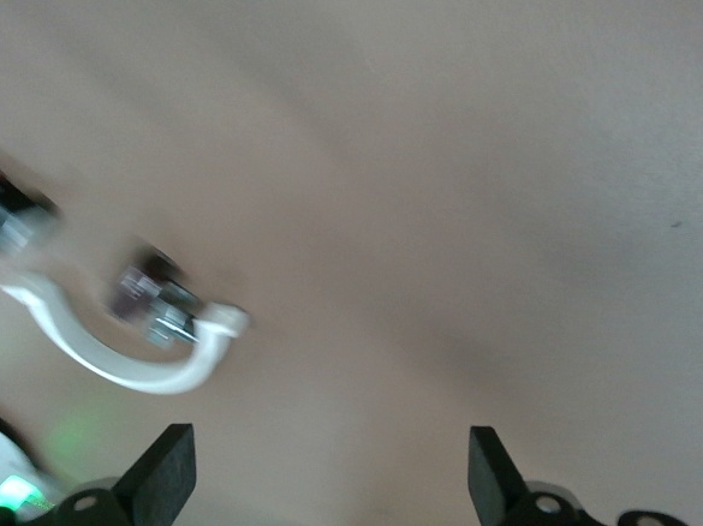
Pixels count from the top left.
Quick one: depth of the surface at (321, 234)?
A: 12.7 in B: 4.7 in C: 7.8 in D: 20.8 in
A: 12.7 in
Determine the additional camera distance of the surface at (143, 135) over the surface at (513, 124).
A: 1.1 in B: 1.9 in
B: 1.9 in
How far away does the surface at (488, 53) sit from the point where this was shot?
A: 2.5 in B: 19.4 in C: 9.8 in D: 4.9 in
C: 9.8 in
How far is the surface at (386, 503) from me, looking through this camera?
A: 18.2 in B: 70.2 in C: 35.7 in D: 138.0 in
A: 18.2 in
